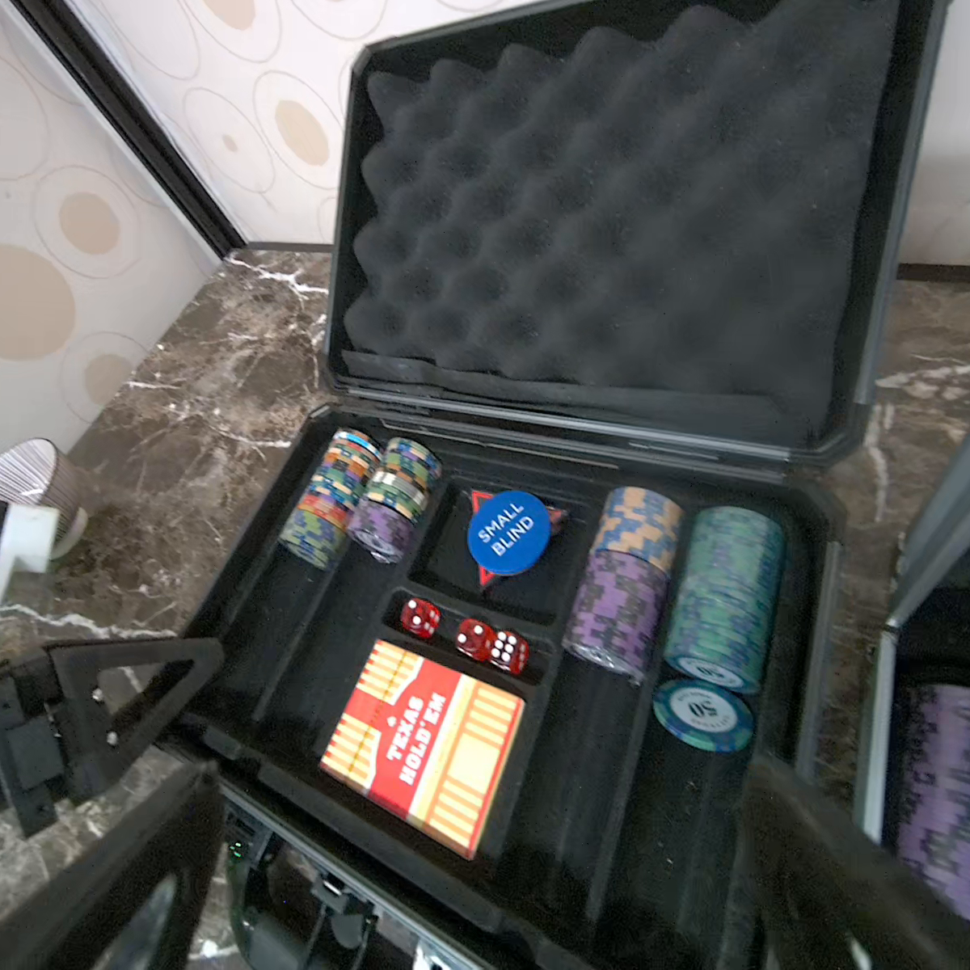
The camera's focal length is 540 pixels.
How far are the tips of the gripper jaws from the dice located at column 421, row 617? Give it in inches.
I estimate 8.3 inches.
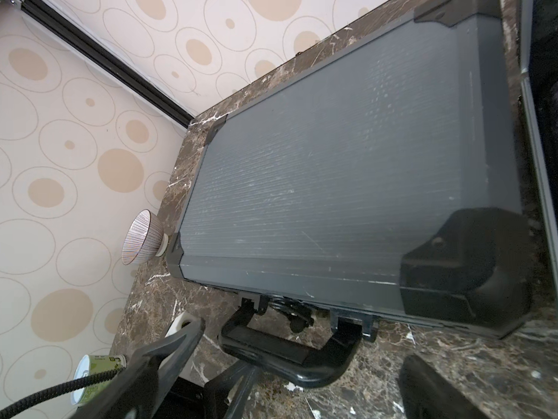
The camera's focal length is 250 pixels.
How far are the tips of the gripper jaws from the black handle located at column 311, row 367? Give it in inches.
I estimate 3.2 inches.
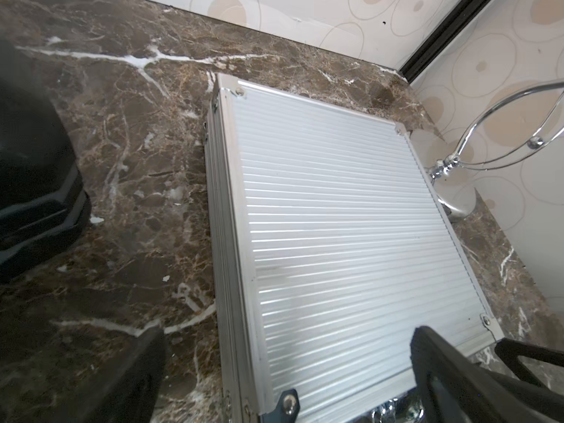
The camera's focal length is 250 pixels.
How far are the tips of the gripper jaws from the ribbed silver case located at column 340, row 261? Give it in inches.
I estimate 2.8 inches.
